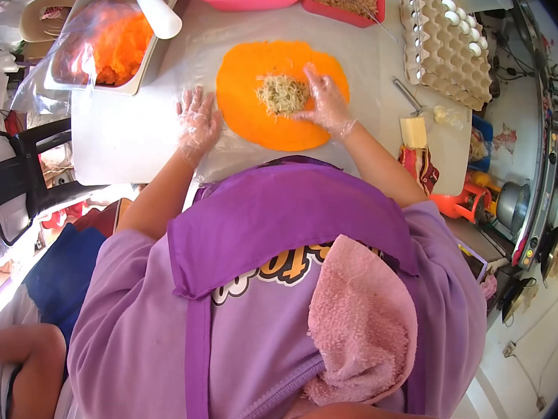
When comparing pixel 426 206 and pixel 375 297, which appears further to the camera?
pixel 426 206

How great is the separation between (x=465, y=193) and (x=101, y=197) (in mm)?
2229

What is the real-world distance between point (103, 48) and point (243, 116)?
1.074ft

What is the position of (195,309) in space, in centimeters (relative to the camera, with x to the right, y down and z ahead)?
(-5.7, 7.0, 14.1)

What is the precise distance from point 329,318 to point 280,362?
36mm

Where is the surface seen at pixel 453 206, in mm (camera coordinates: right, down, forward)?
(1025, -21, 1037)

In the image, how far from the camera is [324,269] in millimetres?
124

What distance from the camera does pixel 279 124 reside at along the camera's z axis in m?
0.47

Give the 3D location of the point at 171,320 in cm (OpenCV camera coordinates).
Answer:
(-7.5, 7.9, 13.4)

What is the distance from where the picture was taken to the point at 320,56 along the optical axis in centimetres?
42.7

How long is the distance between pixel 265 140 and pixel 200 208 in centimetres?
31.2

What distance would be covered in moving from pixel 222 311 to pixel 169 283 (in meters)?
0.06

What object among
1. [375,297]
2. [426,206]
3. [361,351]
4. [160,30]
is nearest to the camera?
[361,351]

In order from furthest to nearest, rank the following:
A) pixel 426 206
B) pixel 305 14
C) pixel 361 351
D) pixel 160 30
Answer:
pixel 305 14, pixel 426 206, pixel 160 30, pixel 361 351

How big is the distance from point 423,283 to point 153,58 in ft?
1.92

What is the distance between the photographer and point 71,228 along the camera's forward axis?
17.79 inches

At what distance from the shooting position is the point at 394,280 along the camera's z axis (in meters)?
0.13

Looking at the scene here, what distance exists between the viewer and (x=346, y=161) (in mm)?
513

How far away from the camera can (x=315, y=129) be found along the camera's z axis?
48.3cm

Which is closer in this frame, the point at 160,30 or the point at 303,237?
the point at 303,237

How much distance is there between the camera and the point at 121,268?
18.6cm

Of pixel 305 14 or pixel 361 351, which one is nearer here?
pixel 361 351

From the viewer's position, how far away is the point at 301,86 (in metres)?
0.44
